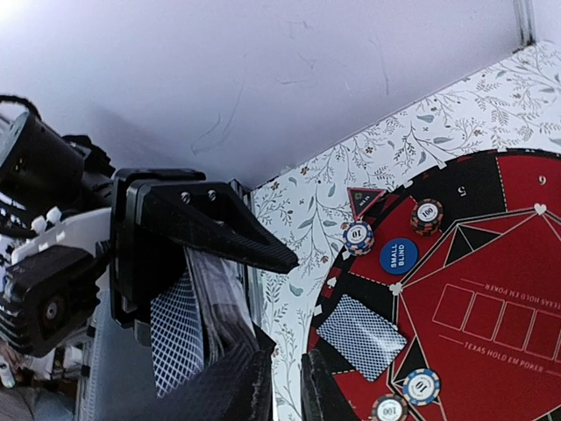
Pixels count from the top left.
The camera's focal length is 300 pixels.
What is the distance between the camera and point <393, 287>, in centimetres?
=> 33.2 centimetres
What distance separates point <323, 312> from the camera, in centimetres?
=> 36.2 centimetres
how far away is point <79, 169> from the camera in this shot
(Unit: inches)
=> 6.8 inches
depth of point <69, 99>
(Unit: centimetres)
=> 44.8 centimetres
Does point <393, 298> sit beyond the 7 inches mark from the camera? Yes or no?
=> yes
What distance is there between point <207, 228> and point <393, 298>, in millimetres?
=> 270 millimetres
